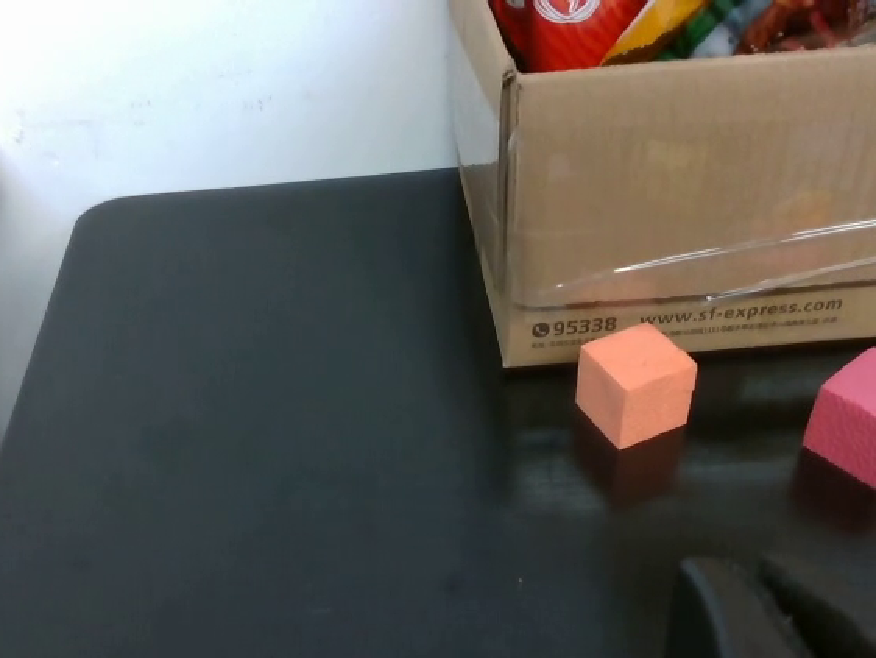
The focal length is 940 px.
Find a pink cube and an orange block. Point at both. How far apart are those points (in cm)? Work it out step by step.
Pink cube: at (842, 420), depth ≈ 38.7 cm
Orange block: at (635, 374), depth ≈ 40.0 cm
Difference across the image ≈ 8.2 cm
Depth difference = 40.0 - 38.7 = 1.3 cm
Straight-line distance = √(difference across the image² + depth difference²) = √(8.2² + 1.3²) = 8.3 cm
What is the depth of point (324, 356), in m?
0.481
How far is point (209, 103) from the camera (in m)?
0.577
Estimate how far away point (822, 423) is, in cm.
39.6
